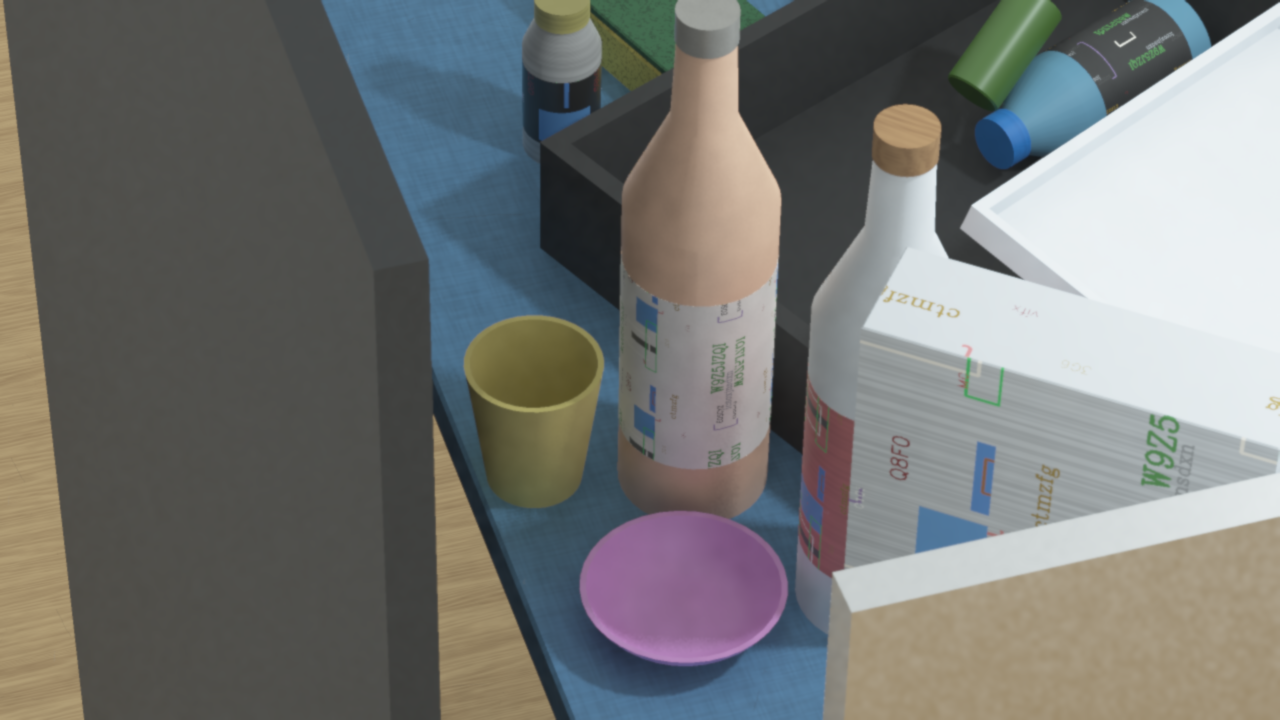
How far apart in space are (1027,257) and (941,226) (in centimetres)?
26.9

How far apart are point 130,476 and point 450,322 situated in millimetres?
221

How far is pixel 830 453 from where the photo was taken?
2005 millimetres

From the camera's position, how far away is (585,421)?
6.926 ft

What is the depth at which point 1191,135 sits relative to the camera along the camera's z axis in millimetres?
2158

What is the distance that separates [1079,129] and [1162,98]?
147mm

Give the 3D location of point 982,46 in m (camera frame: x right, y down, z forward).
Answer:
(0.185, -0.169, 2.298)

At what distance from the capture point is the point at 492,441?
2.115 meters

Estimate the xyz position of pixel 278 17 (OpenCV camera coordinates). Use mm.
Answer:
(-134, -127, 1576)

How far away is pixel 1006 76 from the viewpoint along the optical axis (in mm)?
2296

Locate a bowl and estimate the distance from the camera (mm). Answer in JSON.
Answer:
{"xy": [683, 587], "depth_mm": 2102}

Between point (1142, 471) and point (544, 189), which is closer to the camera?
point (1142, 471)

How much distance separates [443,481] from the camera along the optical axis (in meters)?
3.436

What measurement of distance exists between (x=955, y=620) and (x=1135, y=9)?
2.961 ft

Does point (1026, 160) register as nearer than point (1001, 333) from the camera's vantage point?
No

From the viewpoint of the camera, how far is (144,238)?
207.1 cm

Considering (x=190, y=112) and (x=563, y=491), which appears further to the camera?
(x=563, y=491)

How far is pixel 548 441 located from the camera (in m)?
2.104

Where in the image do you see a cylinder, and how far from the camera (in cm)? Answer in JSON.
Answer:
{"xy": [1003, 51], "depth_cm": 229.5}
